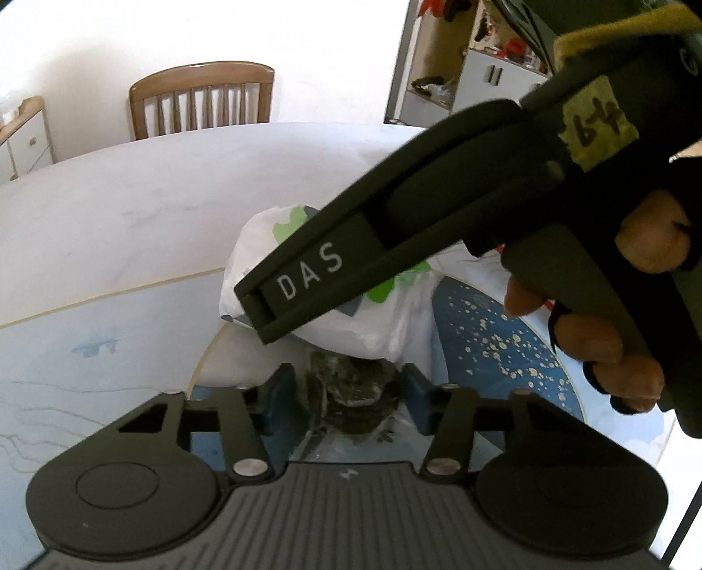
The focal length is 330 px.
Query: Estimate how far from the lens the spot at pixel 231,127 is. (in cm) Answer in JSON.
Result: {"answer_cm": 40.7}
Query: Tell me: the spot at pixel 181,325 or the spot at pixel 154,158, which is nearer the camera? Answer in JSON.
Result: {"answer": "spot at pixel 181,325"}
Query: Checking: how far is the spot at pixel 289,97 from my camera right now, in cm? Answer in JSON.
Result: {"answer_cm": 100.6}
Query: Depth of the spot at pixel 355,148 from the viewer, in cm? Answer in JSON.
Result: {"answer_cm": 40.2}
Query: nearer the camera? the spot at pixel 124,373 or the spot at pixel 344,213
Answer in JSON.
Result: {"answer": "spot at pixel 344,213"}
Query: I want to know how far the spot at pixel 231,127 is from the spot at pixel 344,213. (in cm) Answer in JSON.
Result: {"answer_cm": 44.0}
